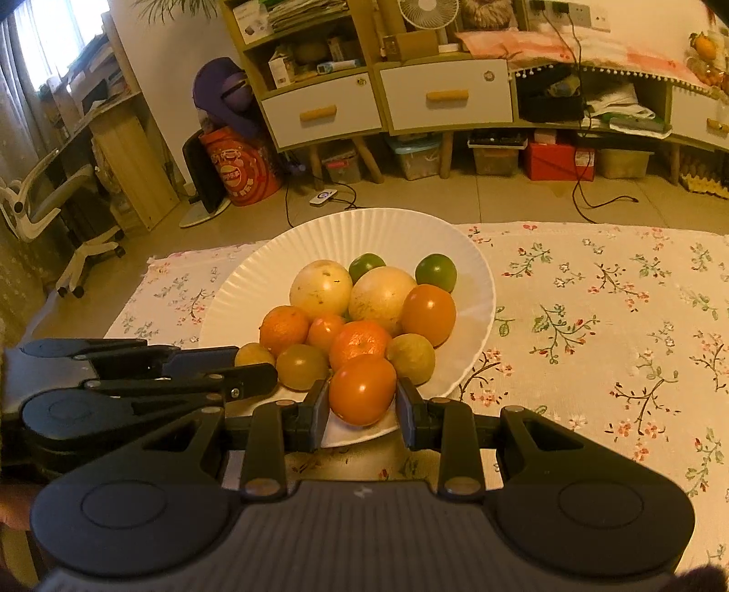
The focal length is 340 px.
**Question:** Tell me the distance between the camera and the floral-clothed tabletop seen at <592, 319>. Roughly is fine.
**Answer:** ~20 cm

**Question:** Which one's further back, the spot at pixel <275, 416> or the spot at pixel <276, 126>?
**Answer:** The spot at pixel <276, 126>

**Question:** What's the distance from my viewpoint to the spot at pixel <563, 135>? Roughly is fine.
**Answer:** ~81 cm

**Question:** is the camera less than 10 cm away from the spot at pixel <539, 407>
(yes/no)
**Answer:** No

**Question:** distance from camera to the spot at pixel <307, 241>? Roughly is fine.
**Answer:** ~30 cm

